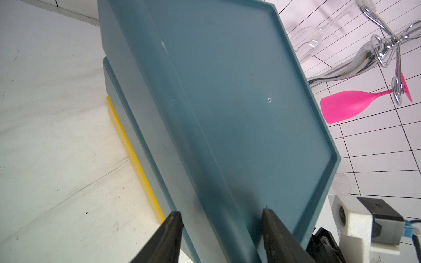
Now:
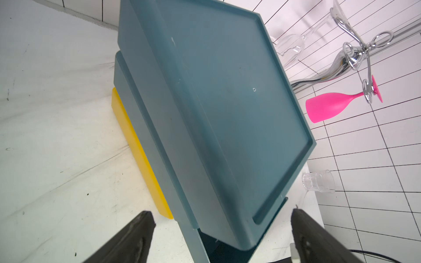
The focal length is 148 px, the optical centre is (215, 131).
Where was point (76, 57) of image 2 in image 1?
[71, 63]
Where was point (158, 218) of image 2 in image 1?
hidden
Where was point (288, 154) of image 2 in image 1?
[311, 177]
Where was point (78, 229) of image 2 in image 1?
[77, 251]
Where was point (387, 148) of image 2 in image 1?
[411, 150]
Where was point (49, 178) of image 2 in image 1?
[44, 197]
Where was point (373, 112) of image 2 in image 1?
[396, 110]
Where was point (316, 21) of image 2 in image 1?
[335, 10]
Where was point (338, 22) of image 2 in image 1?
[364, 11]
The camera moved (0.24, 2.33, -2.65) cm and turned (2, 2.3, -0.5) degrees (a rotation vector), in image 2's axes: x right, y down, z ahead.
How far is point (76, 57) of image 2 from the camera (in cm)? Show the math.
Match in image 1: (71, 63)
Lens distortion: small, but non-square pixels can throw off triangulation
Depth by eye ≈ 25.8 cm
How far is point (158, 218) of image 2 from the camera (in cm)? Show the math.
Match in image 1: hidden, so can't triangulate
Depth by eye ≈ 26.9 cm
